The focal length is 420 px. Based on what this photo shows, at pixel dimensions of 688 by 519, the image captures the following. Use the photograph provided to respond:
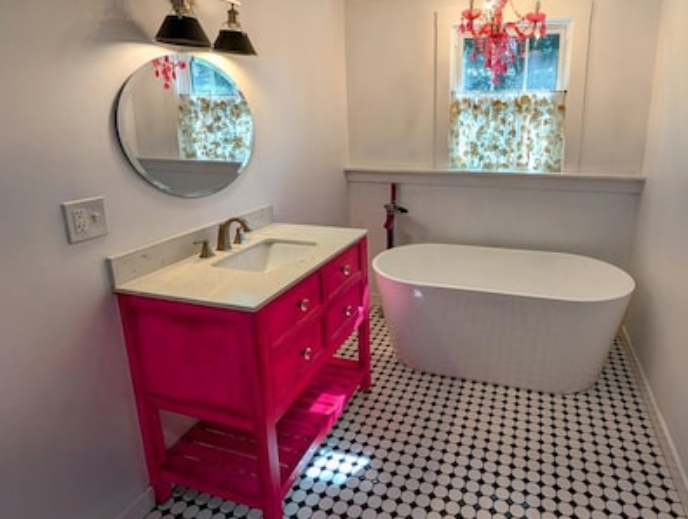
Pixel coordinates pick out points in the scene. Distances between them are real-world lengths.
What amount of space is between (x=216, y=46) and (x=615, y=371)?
266cm

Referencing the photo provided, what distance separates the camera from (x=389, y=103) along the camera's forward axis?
9.41 feet

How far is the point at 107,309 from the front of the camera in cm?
157

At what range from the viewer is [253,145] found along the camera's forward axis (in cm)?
209

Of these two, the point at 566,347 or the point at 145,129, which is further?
the point at 566,347

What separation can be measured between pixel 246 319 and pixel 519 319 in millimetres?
1399

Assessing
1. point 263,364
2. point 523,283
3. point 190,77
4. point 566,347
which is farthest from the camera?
point 523,283

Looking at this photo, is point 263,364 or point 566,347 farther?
point 566,347

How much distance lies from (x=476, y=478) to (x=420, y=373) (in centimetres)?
76

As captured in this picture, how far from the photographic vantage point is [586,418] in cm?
204

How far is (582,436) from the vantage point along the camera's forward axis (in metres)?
1.94

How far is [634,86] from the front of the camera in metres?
2.26

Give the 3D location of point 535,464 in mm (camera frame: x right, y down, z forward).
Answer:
(845, 871, 1836)

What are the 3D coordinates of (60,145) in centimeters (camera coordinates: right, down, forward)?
(-81, -35, 133)

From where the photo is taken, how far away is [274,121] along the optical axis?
2.24m

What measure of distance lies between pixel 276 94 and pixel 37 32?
45.1 inches

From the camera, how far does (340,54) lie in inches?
111

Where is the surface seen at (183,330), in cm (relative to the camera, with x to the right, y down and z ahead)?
(-52, 22, 154)

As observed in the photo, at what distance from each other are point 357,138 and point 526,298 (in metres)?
1.69

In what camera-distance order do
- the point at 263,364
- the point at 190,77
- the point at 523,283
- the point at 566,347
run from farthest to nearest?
the point at 523,283
the point at 566,347
the point at 190,77
the point at 263,364

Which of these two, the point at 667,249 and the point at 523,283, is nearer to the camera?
the point at 667,249

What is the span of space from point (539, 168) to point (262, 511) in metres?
2.39

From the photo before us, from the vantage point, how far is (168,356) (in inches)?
63.6
